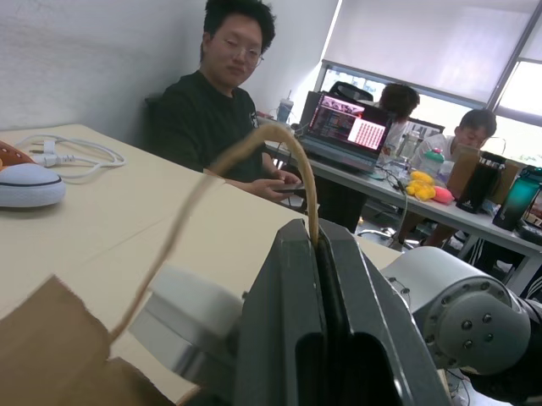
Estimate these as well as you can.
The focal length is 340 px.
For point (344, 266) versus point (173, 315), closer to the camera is point (344, 266).
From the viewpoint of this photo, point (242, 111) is 110.5 cm away.
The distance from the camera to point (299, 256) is 7.1 cm.
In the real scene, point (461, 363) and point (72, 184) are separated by 54.4 cm, point to point.
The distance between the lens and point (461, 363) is 19.6 cm.
